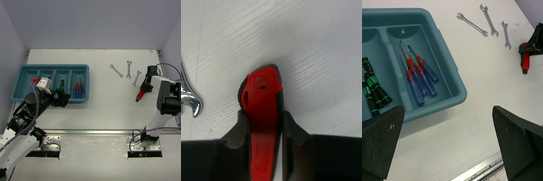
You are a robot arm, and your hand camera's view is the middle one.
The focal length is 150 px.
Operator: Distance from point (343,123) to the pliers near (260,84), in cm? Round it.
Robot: My estimate is 10 centimeters.
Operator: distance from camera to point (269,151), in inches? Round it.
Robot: The depth is 5 inches.
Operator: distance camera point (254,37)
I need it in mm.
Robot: Its depth is about 123 millimeters.
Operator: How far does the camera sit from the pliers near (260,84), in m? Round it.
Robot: The camera is 0.12 meters from the pliers near (260,84).
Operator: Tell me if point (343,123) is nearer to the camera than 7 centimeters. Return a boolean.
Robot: false
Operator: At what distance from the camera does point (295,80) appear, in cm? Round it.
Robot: The depth is 14 centimeters.
